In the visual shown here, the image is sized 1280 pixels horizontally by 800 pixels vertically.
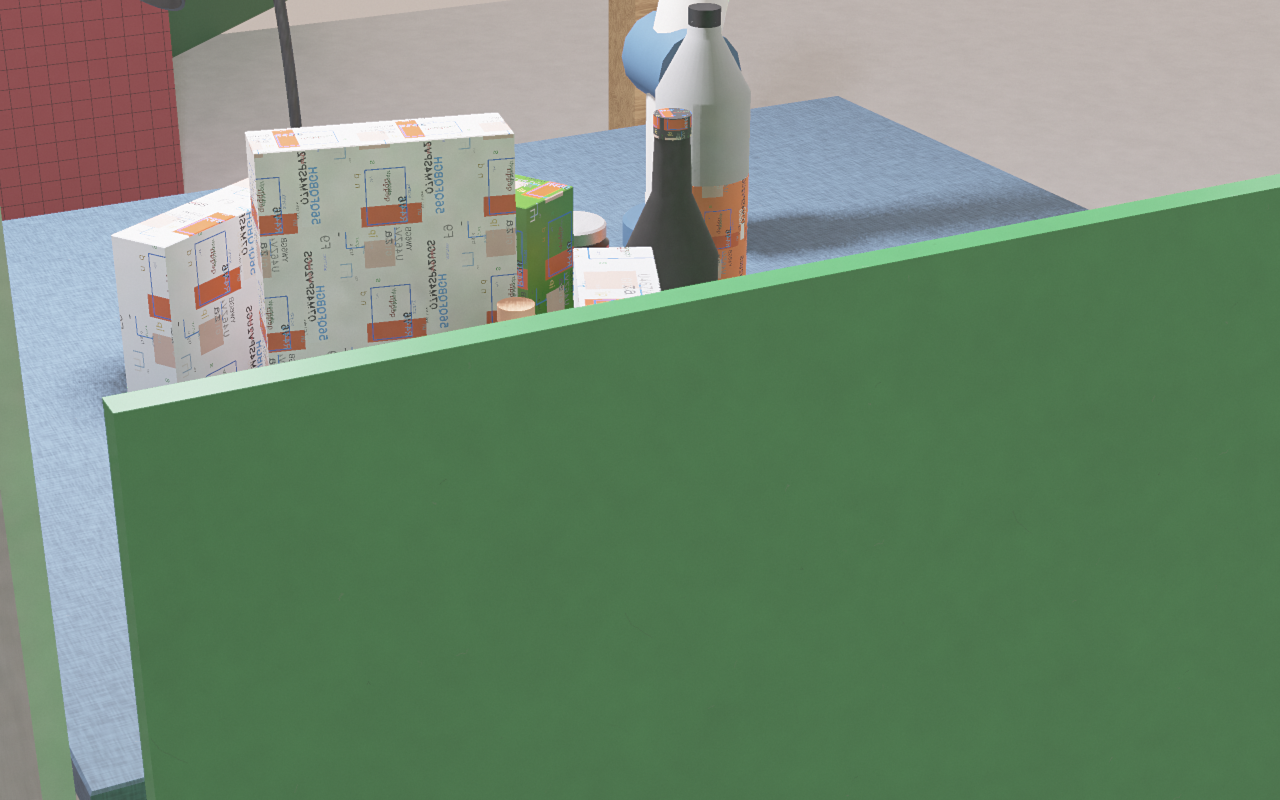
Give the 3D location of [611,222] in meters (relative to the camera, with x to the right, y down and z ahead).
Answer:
(-0.031, -0.195, 2.270)

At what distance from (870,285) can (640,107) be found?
2724 millimetres

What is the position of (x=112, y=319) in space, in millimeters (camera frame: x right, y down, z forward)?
(-511, -78, 2006)

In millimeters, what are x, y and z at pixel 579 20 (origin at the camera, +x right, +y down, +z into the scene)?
(-185, -1158, 6317)

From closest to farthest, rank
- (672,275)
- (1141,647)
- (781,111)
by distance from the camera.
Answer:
(1141,647), (672,275), (781,111)

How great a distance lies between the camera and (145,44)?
15.016ft

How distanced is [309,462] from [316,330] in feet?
2.097

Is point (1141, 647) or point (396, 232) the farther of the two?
point (396, 232)

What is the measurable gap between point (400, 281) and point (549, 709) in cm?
58.3

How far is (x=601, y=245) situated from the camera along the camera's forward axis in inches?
76.19

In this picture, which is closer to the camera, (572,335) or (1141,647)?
(572,335)

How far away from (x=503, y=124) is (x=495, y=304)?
0.146 metres

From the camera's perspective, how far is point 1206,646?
4.602 ft

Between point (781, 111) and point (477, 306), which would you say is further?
point (781, 111)

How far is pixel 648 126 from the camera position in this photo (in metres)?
2.135

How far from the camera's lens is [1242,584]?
1397 millimetres

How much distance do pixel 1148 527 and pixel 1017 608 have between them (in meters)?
0.107

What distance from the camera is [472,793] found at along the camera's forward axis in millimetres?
1147

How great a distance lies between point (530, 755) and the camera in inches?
45.52

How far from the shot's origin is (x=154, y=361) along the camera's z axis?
169.7 cm

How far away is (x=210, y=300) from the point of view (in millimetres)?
1708

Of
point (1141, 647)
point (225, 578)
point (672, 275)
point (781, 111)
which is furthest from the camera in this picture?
point (781, 111)

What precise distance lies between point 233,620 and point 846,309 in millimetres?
373
